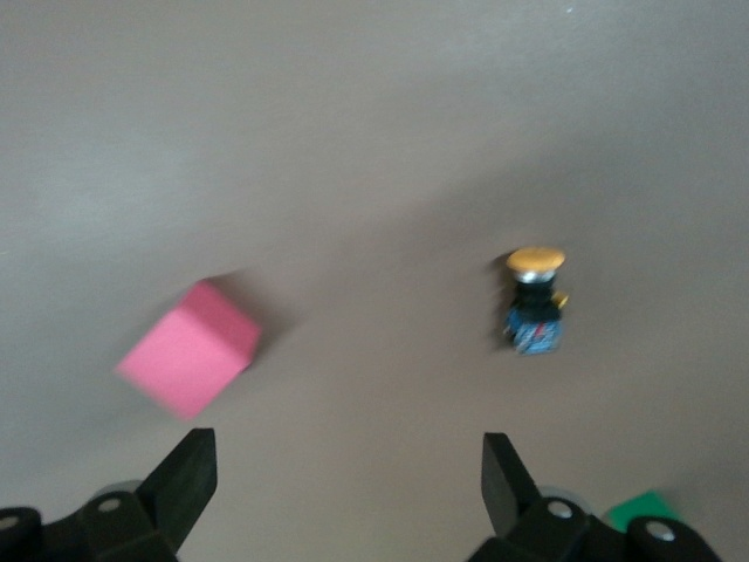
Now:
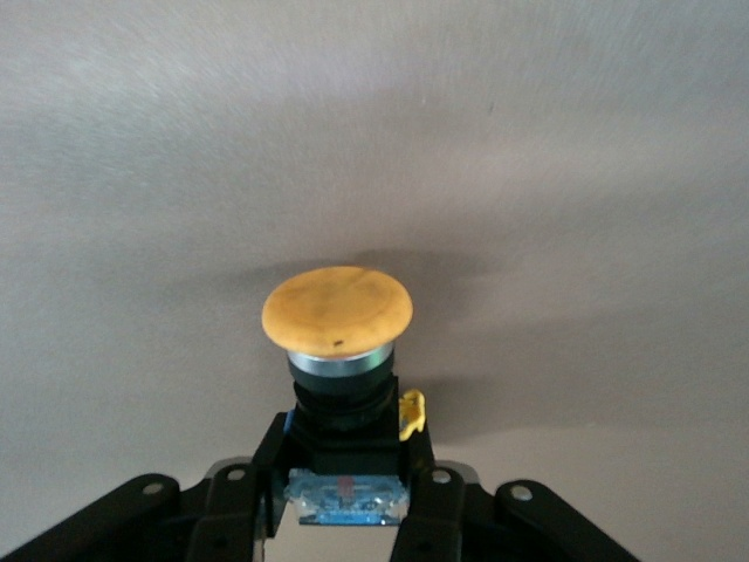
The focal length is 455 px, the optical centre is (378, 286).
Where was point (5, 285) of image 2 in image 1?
[370, 292]
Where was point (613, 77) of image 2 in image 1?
[609, 151]
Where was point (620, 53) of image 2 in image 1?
[609, 143]
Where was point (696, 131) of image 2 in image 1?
[639, 162]
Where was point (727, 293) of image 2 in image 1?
[664, 215]
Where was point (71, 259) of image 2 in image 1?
[405, 270]
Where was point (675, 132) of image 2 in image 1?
[632, 164]
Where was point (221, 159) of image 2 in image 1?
[474, 210]
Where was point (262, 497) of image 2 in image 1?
on the gripper
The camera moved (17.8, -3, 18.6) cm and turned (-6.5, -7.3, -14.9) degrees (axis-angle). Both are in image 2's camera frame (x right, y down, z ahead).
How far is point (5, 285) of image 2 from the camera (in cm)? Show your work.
Same point in image 1: (370, 292)
Lens distortion: small
With the camera's turn undone = (370, 292) rotated by (6.5, 7.3, 14.9) degrees = (433, 246)
Parallax in x = 433 − 5 = 428 px
Pixels from centre = 433 − 378 = 55 px
Depth = (focal length × move right − pixels from centre × move ahead) ÷ parallax = (455 × 17.8 − 55 × 18.6) ÷ 428 = (8099 − 1023) ÷ 428 = 7076 ÷ 428 = 16.5 cm
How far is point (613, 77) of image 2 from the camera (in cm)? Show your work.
Same point in image 1: (609, 151)
Lens distortion: small
With the camera's turn undone = (609, 151) rotated by (6.5, 7.3, 14.9) degrees = (736, 160)
Parallax in x = 736 − 613 = 123 px
Pixels from centre = 736 − 378 = 358 px
Depth = (focal length × move right − pixels from centre × move ahead) ÷ parallax = (455 × 17.8 − 358 × 18.6) ÷ 123 = (8099 − 6658.8) ÷ 123 = 1440.2 ÷ 123 = 11.7 cm
